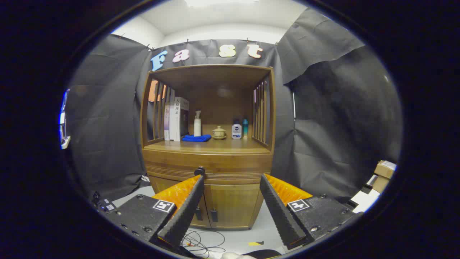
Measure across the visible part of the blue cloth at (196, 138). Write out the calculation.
Physical size ≈ 15.8 cm
Edges: (182, 138), (210, 138)
Apparent size = 210 - 182 = 28 px
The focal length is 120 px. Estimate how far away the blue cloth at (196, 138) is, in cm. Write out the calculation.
Distance from the camera = focal length × physical size / apparent size = 120 × 15.8 / 28 = 67.7 cm
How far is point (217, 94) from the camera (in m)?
0.736
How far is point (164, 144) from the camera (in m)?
0.493
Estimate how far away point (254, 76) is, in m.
0.488
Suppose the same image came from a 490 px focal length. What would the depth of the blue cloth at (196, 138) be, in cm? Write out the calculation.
Distance from the camera = focal length × physical size / apparent size = 490 × 15.8 / 28 = 276.5 cm
